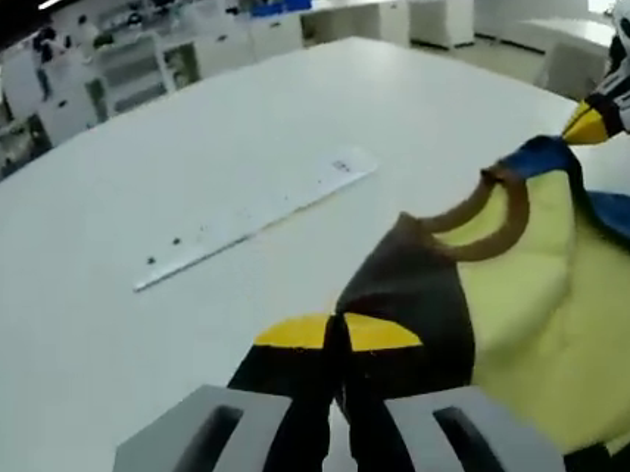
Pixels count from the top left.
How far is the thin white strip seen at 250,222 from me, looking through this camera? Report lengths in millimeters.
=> Estimated at 295 millimeters.
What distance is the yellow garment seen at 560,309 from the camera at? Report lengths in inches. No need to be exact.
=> Looks like 7 inches.
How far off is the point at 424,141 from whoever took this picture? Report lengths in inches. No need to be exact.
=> I'd say 14 inches.
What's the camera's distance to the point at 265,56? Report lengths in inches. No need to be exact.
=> Depth: 75 inches.
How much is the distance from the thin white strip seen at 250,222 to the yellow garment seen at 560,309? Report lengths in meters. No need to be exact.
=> Close to 0.28 meters.
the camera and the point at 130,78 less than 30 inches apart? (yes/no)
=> No.
